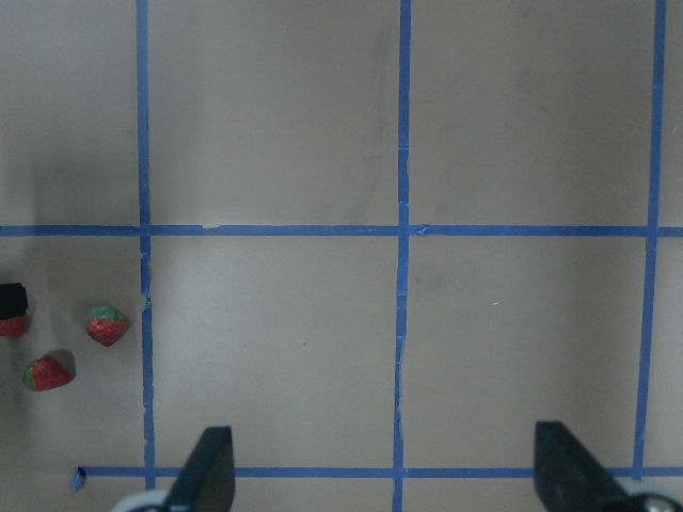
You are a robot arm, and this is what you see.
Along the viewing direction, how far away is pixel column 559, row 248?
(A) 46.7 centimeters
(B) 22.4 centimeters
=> A
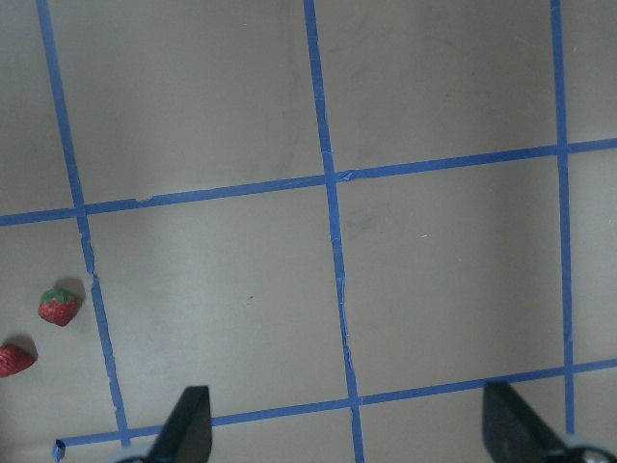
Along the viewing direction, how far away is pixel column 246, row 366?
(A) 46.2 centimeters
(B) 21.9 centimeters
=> A
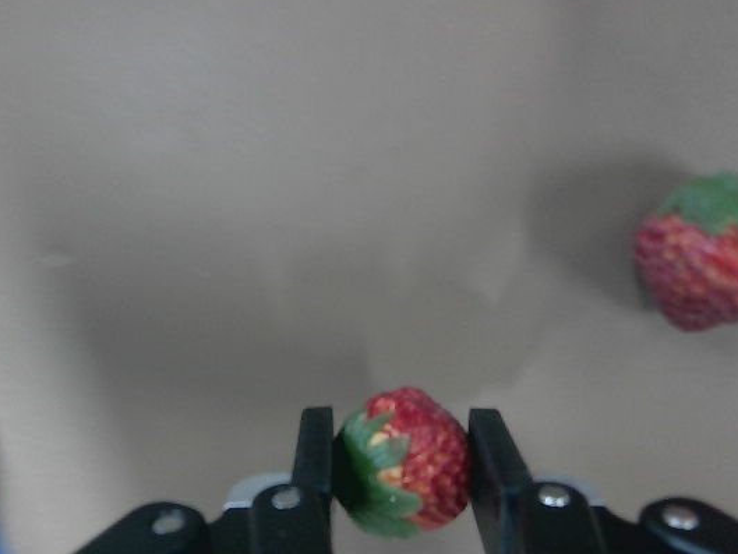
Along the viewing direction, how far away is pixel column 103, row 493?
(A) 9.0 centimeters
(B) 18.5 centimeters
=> B
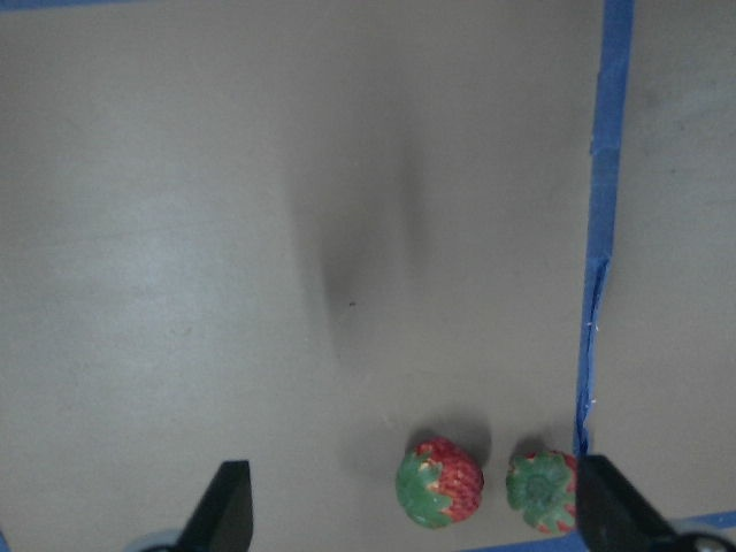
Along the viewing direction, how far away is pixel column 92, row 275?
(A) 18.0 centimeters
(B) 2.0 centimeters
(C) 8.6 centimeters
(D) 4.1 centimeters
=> A
